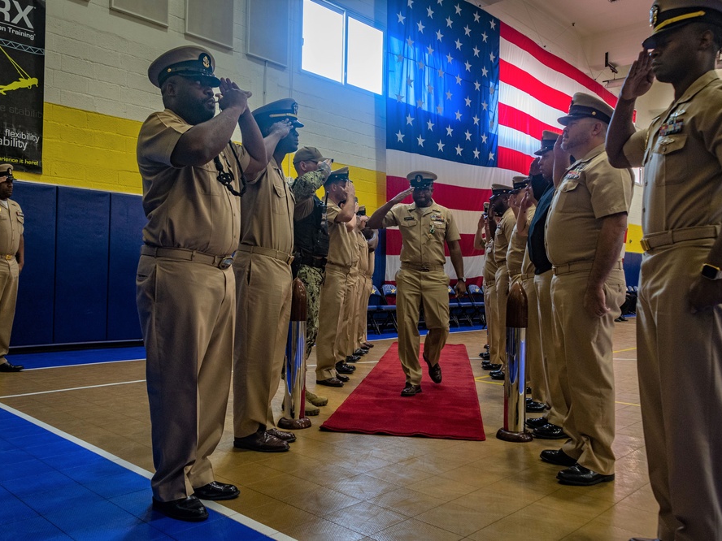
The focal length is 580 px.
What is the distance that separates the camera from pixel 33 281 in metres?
6.83

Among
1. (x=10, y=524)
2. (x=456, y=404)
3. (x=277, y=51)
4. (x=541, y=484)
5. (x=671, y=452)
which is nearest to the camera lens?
(x=671, y=452)

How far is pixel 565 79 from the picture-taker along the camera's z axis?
15017 mm

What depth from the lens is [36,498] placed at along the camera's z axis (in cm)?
247

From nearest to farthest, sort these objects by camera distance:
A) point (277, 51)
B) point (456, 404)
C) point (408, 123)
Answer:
point (456, 404) < point (277, 51) < point (408, 123)

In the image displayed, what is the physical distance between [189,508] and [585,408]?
6.15ft

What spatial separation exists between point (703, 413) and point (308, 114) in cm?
858

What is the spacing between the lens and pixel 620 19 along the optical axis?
599 inches

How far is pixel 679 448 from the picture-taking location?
5.80 ft

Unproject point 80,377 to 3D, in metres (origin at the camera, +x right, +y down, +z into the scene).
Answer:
(-2.59, 0.99, 5.40)

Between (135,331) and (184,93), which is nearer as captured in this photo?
(184,93)

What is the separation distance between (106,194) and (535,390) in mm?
5647

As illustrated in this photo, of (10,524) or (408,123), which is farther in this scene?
(408,123)

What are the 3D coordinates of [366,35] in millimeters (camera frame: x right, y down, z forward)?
(95, -4256, 10554)

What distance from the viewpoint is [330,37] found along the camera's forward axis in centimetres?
999

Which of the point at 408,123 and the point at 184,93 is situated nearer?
the point at 184,93

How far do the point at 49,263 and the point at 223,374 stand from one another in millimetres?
5304

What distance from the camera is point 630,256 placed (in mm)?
18589

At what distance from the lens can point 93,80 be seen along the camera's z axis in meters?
7.22

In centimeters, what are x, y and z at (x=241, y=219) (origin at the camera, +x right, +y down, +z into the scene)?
(-67, -29, 331)

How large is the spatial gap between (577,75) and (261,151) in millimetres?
14805

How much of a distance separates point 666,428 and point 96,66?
7.51 meters

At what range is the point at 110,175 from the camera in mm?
7451
